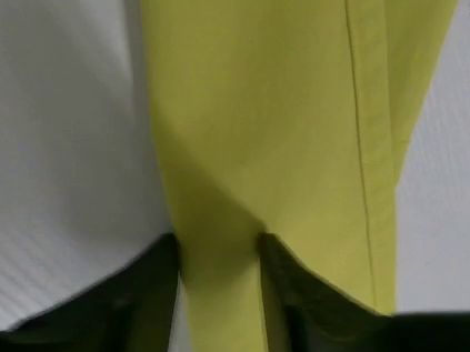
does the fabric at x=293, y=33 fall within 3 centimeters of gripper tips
no
